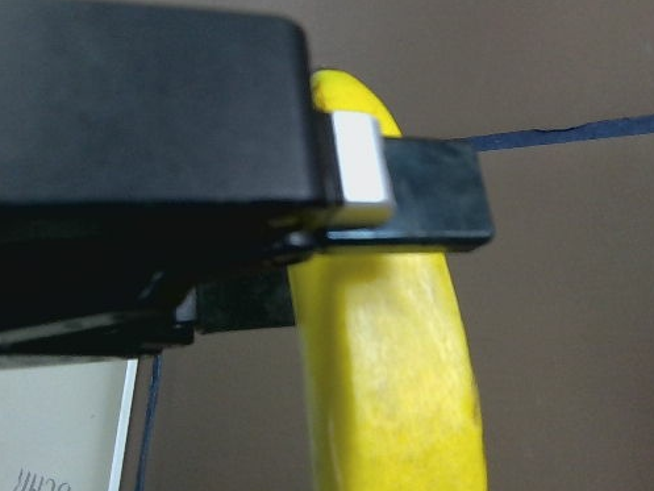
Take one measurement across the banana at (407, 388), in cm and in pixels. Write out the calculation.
Physical size ≈ 3.4 cm
Edge pixels: (307, 399), (473, 382)
Apparent size = √((473 − 307)² + (399 − 382)²) = 167 px
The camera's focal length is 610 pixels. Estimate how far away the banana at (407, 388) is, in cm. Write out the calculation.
Distance from the camera = focal length × physical size / apparent size = 610 × 3.4 / 167 = 12.4 cm
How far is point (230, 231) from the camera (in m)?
0.081
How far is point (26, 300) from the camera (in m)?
0.101
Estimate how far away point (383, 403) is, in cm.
11.6
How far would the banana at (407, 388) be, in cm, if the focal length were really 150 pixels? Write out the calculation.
Distance from the camera = focal length × physical size / apparent size = 150 × 3.4 / 167 = 3.1 cm
